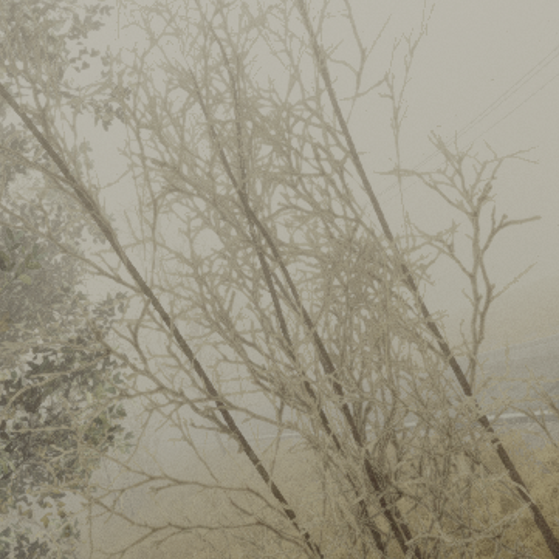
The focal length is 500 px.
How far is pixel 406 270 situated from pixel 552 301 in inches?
957

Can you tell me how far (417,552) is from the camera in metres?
6.49

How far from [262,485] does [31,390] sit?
35.4ft

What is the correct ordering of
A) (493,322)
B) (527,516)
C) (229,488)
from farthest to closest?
1. (493,322)
2. (527,516)
3. (229,488)

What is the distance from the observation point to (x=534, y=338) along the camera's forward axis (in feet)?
67.7

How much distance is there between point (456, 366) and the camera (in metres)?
6.55

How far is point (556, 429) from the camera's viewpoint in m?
10.6

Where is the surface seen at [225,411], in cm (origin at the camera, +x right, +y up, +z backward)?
(-65, -155, -612)

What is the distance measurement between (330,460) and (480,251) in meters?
3.24

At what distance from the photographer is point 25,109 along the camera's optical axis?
19.1 ft

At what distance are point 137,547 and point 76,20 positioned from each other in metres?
14.9

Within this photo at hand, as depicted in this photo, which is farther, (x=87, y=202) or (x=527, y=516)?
(x=527, y=516)

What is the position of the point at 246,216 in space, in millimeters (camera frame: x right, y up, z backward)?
(-461, 930, -6938)

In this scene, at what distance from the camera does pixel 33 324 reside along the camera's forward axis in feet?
31.9

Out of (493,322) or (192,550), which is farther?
(493,322)

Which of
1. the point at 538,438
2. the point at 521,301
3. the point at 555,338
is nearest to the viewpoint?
the point at 538,438

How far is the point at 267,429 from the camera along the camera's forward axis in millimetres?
29999

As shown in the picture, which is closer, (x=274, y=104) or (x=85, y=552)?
(x=274, y=104)

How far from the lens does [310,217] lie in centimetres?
608
